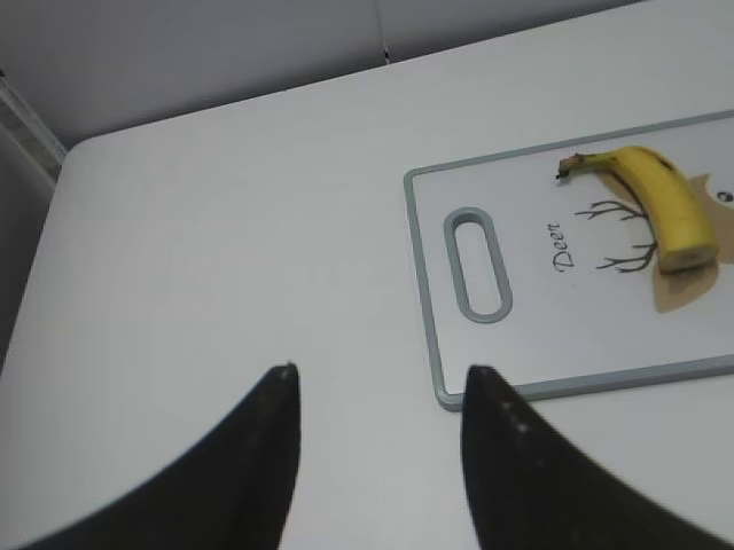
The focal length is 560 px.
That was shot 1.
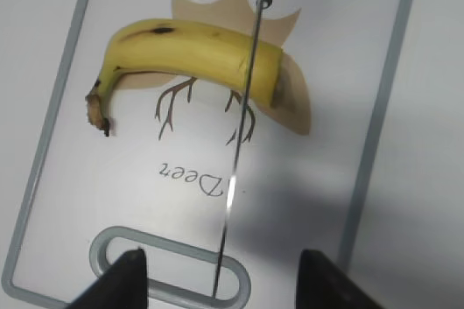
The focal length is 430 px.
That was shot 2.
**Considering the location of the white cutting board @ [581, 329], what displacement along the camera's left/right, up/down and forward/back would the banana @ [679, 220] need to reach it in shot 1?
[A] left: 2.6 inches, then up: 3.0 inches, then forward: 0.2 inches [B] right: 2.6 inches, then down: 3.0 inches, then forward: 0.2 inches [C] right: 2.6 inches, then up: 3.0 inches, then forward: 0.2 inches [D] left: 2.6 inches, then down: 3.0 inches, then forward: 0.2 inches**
D

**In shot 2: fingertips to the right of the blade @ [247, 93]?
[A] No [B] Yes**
A

